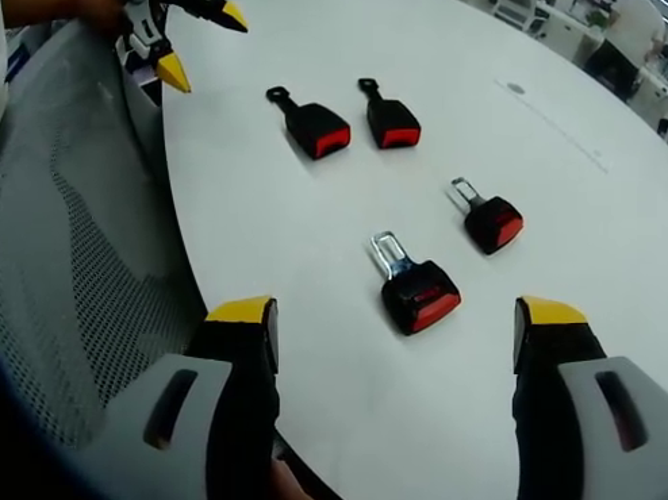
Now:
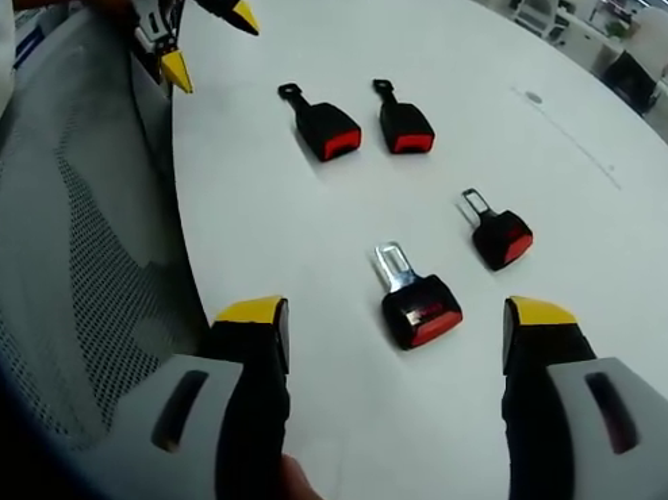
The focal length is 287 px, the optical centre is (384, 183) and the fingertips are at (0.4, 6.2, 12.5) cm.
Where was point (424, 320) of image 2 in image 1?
[423, 304]
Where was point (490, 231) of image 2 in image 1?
[481, 217]
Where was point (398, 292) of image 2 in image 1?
[396, 279]
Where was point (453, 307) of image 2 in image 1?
[451, 290]
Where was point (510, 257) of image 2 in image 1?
[502, 241]
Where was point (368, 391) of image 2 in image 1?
[373, 378]
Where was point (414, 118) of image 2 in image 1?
[400, 113]
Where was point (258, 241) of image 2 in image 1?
[255, 238]
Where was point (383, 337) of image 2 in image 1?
[384, 324]
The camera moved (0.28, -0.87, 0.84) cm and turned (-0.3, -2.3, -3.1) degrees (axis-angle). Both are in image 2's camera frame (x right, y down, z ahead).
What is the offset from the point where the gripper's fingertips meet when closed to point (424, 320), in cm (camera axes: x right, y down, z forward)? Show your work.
Same point in image 1: (423, 304)
Lens distortion: too large to triangulate
Depth by eye: about 18.9 cm
Right of the camera: about 2.9 cm
Down from the camera: about 9.9 cm
From the fingertips = (right, down, depth) - fingertips = (2.9, 9.9, 18.9) - (0.4, 6.2, 12.5) = (2.5, 3.7, 6.4) cm
Is that point where the fingertips would close? no
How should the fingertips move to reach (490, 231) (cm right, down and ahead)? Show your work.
Same point in image 1: (481, 217)
Lens distortion: too large to triangulate
Depth by eye: about 25.7 cm
Right of the camera: about 10.0 cm
Down from the camera: about 4.6 cm
From the fingertips = (right, down, depth) - fingertips = (10.0, 4.6, 25.7) - (0.4, 6.2, 12.5) = (9.6, -1.6, 13.2) cm
Is that point where the fingertips would close? no
